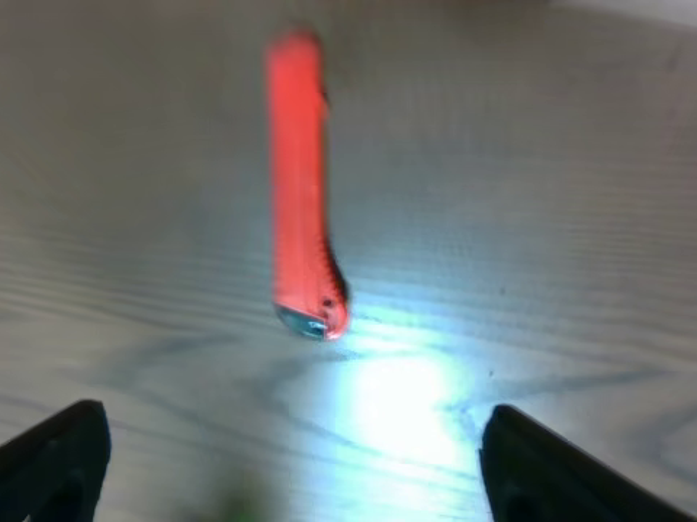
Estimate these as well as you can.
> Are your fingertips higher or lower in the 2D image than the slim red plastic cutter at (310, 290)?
Lower.
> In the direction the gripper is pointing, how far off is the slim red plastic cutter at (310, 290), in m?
About 0.139 metres.
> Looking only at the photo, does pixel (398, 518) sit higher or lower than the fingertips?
Lower.
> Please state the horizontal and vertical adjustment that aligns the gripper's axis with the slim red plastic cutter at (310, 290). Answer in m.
Right by 0.009 metres, then down by 0.047 metres.
